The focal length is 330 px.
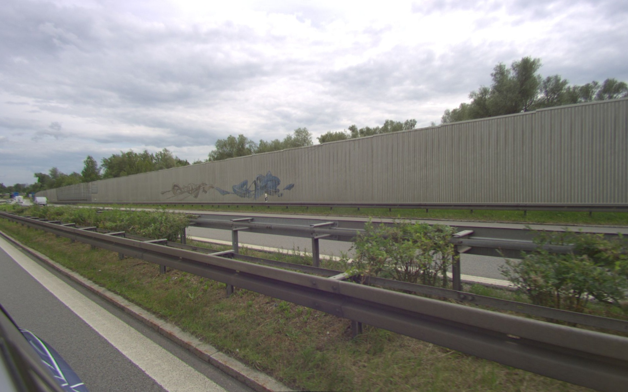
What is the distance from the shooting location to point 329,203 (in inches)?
760

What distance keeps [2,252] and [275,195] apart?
1737cm

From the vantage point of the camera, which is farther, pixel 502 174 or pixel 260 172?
pixel 260 172

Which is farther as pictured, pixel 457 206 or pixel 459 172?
pixel 459 172

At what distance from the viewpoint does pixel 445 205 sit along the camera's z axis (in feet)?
48.3

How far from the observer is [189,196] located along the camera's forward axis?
118 ft

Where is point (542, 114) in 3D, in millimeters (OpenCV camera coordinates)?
(9869, -3292, 13800)

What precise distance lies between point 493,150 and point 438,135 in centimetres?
271

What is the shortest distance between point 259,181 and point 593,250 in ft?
83.1

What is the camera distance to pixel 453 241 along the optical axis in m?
3.21

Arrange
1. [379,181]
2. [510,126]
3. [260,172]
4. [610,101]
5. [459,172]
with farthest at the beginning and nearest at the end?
[260,172] > [379,181] > [459,172] > [510,126] > [610,101]

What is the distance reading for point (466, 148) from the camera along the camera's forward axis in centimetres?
1583

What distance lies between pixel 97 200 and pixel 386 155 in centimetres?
6268

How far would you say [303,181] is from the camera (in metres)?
23.5

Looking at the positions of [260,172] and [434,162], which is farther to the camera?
[260,172]

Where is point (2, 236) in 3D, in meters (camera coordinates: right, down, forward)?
(-12.87, 1.68, 13.68)

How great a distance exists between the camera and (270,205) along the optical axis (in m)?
23.2

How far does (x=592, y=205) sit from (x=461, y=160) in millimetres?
5617

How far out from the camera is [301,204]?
68.4 feet

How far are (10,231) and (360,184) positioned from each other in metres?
17.5

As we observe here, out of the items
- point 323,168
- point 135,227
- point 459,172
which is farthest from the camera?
point 323,168

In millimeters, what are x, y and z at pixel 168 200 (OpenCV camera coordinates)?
(-17119, 601, 39786)

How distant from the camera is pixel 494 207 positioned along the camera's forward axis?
13.4m
